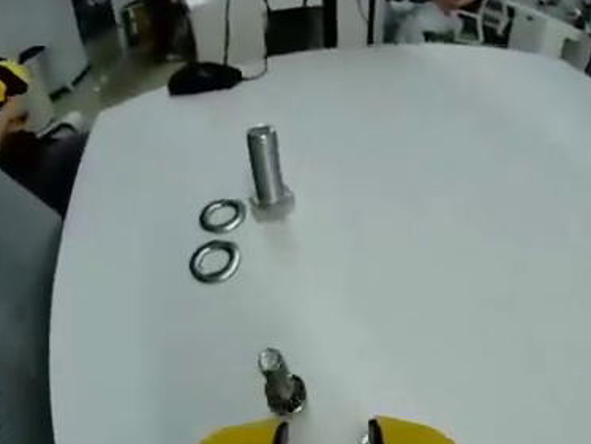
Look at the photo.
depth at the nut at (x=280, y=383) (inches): 4.6
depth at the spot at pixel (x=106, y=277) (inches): 8.7
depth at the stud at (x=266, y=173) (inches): 8.8
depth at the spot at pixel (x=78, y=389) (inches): 6.3
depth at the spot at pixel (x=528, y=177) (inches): 10.6
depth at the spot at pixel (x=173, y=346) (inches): 7.0
